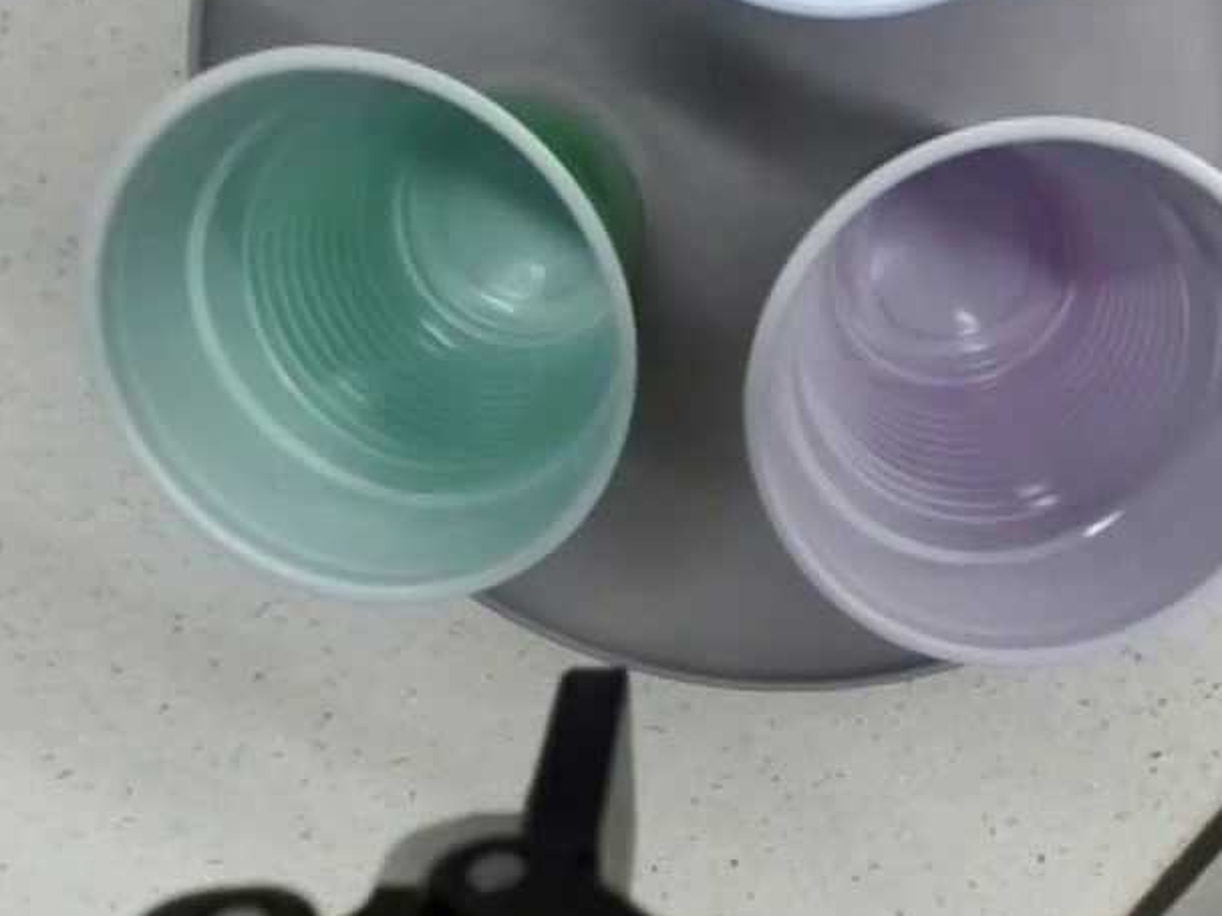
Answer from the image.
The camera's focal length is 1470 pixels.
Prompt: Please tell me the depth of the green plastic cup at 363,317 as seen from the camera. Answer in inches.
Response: 12.9 in

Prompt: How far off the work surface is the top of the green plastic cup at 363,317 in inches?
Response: 4.8 in

